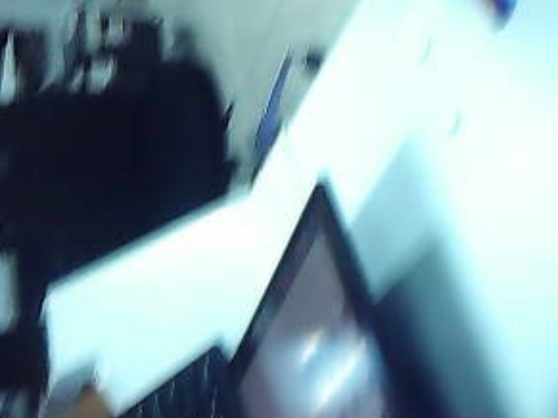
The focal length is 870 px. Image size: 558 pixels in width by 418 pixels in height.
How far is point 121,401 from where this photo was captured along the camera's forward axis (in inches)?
28.54

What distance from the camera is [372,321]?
1.386 ft

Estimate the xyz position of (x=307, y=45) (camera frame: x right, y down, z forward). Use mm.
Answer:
(86, -497, 2627)

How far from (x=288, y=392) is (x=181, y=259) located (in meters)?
0.24

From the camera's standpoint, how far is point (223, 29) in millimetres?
3393

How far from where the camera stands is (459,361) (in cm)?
44.5

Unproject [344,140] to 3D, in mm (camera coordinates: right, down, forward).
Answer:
(42, -44, 564)

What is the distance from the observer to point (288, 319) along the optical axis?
520 millimetres

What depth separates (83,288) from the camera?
790 mm

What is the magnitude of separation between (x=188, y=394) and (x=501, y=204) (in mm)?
306

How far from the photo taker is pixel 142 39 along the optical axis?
375.3cm

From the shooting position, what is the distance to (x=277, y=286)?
1.749ft

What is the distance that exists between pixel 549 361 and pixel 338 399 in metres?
0.12

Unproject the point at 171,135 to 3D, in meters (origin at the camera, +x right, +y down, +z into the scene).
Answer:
(-0.263, -0.184, 2.200)

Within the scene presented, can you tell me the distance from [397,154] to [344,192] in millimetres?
71

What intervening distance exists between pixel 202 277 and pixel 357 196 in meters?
0.22

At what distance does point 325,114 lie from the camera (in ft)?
1.93
